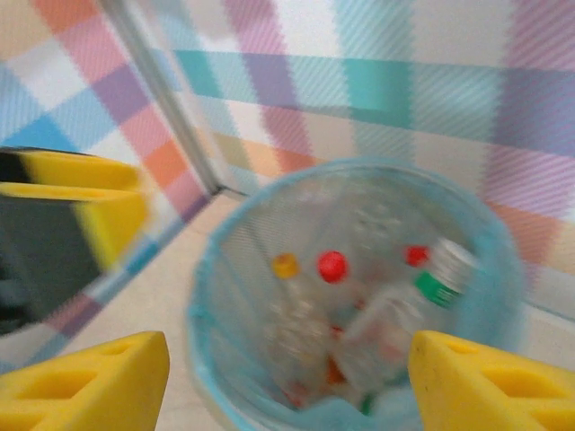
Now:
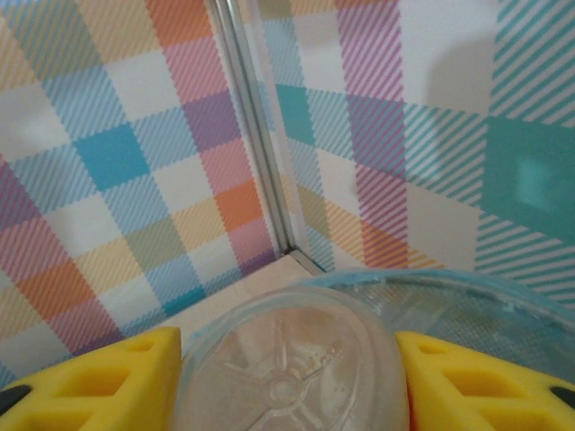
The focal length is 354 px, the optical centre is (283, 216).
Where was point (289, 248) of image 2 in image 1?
[217, 188]
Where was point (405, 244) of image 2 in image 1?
[312, 158]
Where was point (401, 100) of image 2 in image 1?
[287, 53]
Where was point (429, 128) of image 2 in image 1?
[311, 71]
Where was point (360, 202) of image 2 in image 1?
[273, 135]
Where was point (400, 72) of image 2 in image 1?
[282, 35]
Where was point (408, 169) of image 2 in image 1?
[303, 102]
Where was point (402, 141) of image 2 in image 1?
[294, 83]
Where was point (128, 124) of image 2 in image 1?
[46, 114]
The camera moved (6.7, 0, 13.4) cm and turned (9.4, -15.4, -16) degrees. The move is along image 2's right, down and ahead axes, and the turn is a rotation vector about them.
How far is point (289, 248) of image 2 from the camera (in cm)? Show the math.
In image 1: (217, 188)
Lens distortion: small
Without the rotation = (217, 188) rotated by (-9.4, 15.4, 16) degrees = (314, 242)
Shift in x = 314 - 289 = 25 px
Pixels from centre = 314 - 283 = 31 px
Depth = (focal length * move right - pixels from centre * move ahead) / shift = (354 * 6.7 - 31 * 13.4) / 25 = (2371.8 - 415.4) / 25 = 1956.4 / 25 = 78.3 cm
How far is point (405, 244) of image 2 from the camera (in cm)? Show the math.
In image 1: (312, 158)
Lens distortion: small
Without the rotation = (312, 158) rotated by (-9.4, 15.4, 16) degrees = (418, 239)
Shift in x = 418 - 405 = 13 px
Pixels from centre = 418 - 283 = 135 px
Depth = (focal length * move right - pixels from centre * move ahead) / shift = (354 * 6.7 - 135 * 13.4) / 13 = (2371.8 - 1809) / 13 = 562.8 / 13 = 43.3 cm
